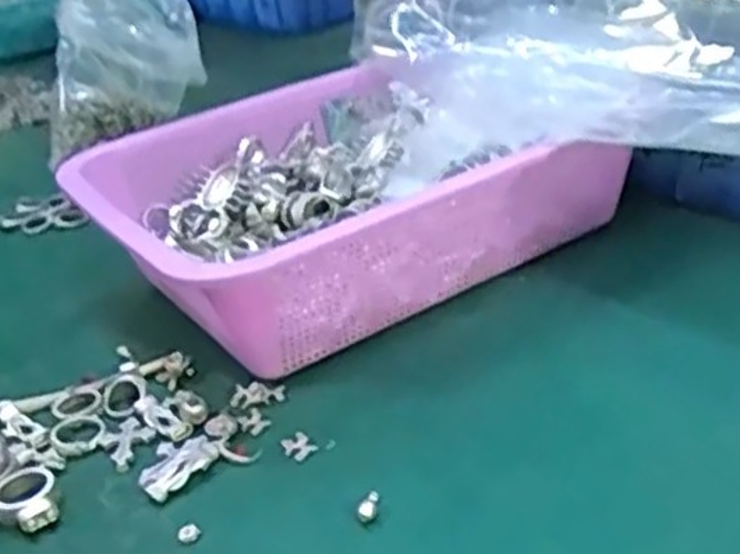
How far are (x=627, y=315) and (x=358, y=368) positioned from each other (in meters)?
0.142

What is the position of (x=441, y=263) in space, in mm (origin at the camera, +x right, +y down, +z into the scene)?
(37, -7, 470)

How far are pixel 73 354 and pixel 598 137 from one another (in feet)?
1.024

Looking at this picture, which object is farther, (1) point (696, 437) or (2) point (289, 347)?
(2) point (289, 347)

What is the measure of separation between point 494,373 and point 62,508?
197 millimetres

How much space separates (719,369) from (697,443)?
2.25 inches

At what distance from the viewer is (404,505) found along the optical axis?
35.9cm

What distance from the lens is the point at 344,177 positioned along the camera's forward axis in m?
0.560

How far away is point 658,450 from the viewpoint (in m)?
0.363

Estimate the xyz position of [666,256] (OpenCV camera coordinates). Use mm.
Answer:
(169, -11, 507)

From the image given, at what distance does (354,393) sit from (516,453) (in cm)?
8.9

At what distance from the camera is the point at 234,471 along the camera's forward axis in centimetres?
38.9

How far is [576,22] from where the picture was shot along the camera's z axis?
2.222 ft

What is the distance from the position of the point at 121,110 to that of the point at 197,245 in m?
0.342

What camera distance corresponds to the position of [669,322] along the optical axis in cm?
45.3

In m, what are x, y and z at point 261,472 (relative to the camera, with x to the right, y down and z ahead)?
(-0.046, 0.083, 0.385)

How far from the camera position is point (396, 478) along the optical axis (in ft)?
1.223

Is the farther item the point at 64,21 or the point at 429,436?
the point at 64,21

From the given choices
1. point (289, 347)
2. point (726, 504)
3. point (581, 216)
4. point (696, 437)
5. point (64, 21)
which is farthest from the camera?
point (64, 21)

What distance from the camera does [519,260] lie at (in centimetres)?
50.4

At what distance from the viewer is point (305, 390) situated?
1.435ft

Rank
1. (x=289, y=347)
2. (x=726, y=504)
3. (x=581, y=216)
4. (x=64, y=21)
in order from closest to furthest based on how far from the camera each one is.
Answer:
(x=726, y=504), (x=289, y=347), (x=581, y=216), (x=64, y=21)

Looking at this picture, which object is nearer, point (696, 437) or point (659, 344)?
point (696, 437)
